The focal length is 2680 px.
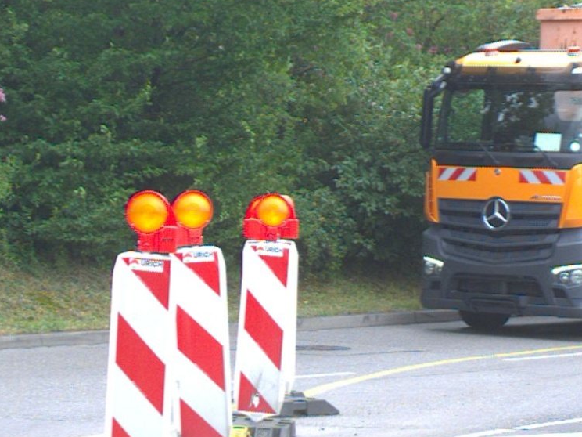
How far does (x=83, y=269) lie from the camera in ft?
99.9

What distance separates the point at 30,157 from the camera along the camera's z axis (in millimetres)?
30012

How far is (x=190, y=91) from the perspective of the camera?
32.4 meters

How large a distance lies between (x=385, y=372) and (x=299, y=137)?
44.3 ft

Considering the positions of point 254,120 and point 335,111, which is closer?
point 254,120

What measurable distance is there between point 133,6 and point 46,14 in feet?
5.36

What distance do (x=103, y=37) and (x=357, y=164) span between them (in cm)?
565

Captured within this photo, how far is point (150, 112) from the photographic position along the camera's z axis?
101 feet

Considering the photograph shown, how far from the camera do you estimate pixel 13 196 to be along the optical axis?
91.0 ft

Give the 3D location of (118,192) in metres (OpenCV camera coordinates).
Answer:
(-1.98, -0.30, 30.79)

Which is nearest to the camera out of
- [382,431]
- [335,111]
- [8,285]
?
[382,431]

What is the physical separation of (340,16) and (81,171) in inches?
160

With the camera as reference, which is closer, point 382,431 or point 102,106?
point 382,431

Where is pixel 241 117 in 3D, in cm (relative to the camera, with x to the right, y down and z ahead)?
(-60, -121, 3245)

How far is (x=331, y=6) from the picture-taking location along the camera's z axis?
32.6 metres

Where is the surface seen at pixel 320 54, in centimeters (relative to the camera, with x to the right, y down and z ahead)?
(41, -222, 3666)

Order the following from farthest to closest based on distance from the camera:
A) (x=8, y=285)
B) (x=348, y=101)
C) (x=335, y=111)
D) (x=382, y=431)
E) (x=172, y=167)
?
(x=335, y=111) > (x=348, y=101) > (x=172, y=167) > (x=8, y=285) > (x=382, y=431)

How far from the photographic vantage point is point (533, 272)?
30.1 meters

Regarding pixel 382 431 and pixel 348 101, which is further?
pixel 348 101

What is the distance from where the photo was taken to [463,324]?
31.2m

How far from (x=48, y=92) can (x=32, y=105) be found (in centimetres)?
85

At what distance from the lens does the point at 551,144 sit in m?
30.2

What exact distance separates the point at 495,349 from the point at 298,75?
804cm
